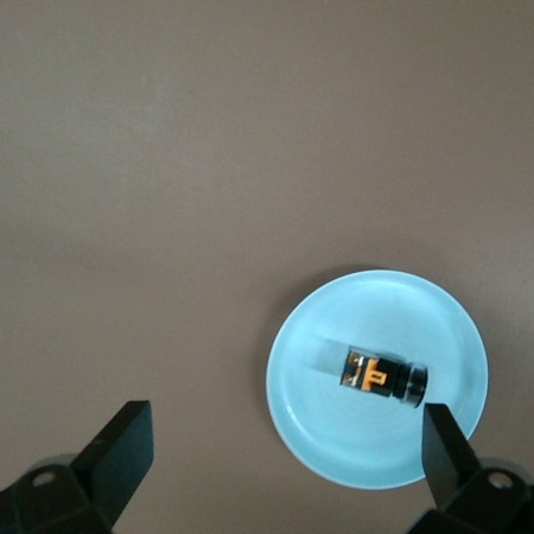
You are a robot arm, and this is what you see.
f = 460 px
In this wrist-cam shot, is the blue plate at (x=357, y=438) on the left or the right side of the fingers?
Right.
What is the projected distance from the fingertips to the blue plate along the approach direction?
Around 22.8 cm.
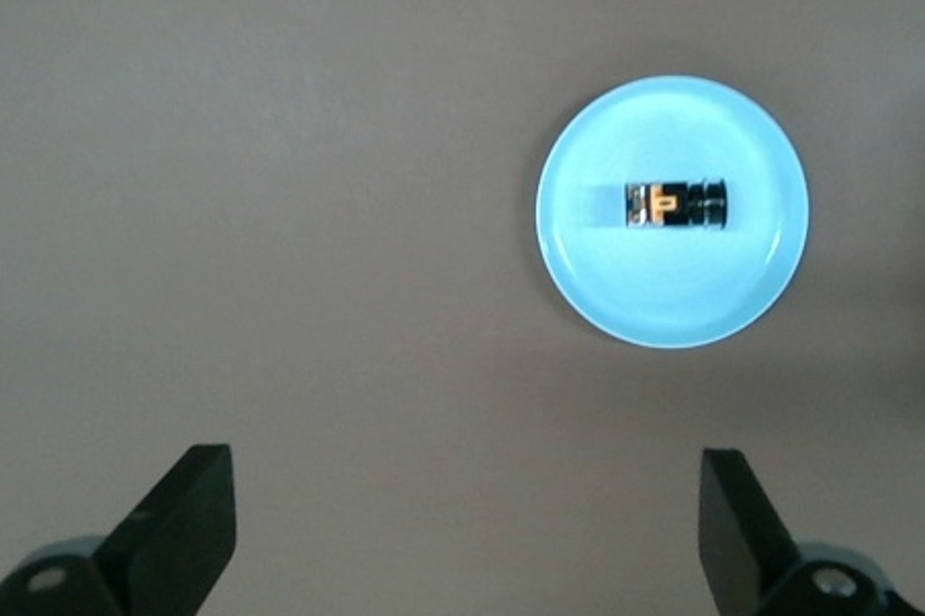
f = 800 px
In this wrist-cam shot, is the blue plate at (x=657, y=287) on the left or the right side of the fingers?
Right.
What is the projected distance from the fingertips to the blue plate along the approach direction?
Around 39.3 cm.
